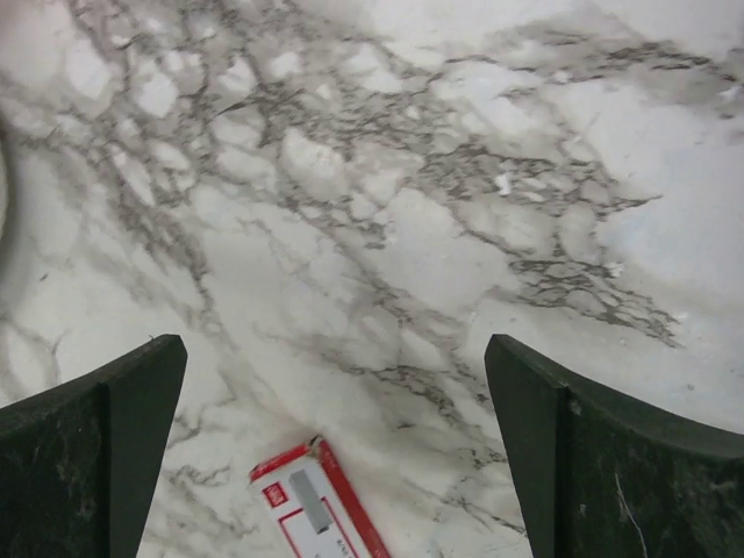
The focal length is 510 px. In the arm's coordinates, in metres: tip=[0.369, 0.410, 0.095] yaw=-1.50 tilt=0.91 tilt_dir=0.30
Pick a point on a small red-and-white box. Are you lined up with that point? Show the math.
Small red-and-white box: pixel (301, 483)
Going straight down, the gripper lands at: (385, 322)
Error right in the image ~ -0.036 m
Error up in the image ~ -0.071 m
Image right, in the arm's axes = (cos(yaw), sin(yaw)) = (cos(-1.50), sin(-1.50)) = (0.071, -0.997)
Image up, in the arm's axes = (-sin(yaw), cos(yaw)) = (0.997, 0.071)
Move = error right * image right + error up * image up = -0.036 * (0.071, -0.997) + (-0.071) * (0.997, 0.071) = (-0.073, 0.031) m
Target = tip + move = (0.369, 0.410) + (-0.073, 0.031) = (0.296, 0.441) m
Distance to move = sqrt((-0.073)**2 + 0.031**2) = 0.079 m
Lined up (within 0.02 m)? 0.079 >= 0.02, so no
